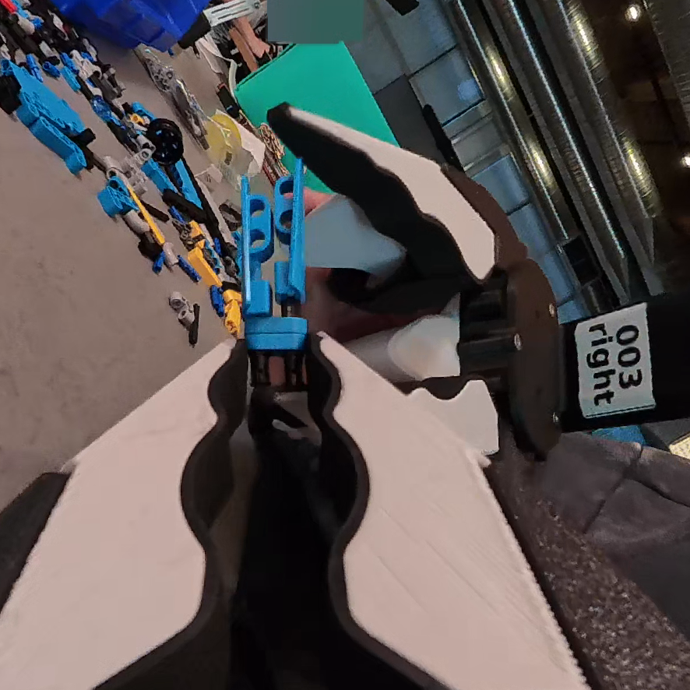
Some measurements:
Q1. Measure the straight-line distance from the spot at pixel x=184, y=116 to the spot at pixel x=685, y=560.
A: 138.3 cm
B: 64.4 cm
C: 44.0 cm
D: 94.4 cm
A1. B

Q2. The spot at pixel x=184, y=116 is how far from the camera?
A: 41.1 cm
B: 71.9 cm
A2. B

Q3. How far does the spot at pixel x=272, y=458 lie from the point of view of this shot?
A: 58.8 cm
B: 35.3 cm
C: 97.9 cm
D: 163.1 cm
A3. B

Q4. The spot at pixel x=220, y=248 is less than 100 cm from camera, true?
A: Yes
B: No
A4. A

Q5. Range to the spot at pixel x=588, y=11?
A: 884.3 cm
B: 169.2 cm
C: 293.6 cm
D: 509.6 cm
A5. D

